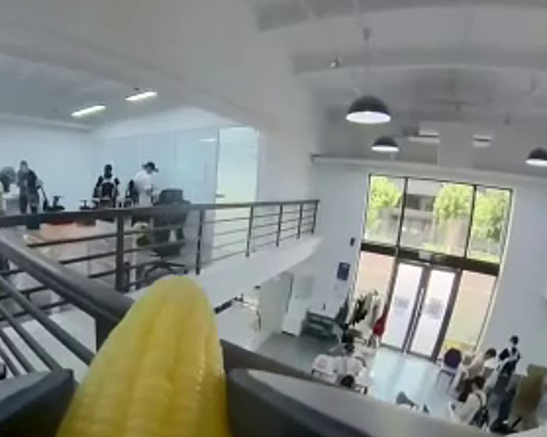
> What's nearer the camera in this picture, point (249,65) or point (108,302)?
point (108,302)
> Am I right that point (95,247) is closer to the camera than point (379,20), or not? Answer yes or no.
yes
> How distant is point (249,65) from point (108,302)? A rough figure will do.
407 centimetres
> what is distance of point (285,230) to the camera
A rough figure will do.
628 centimetres
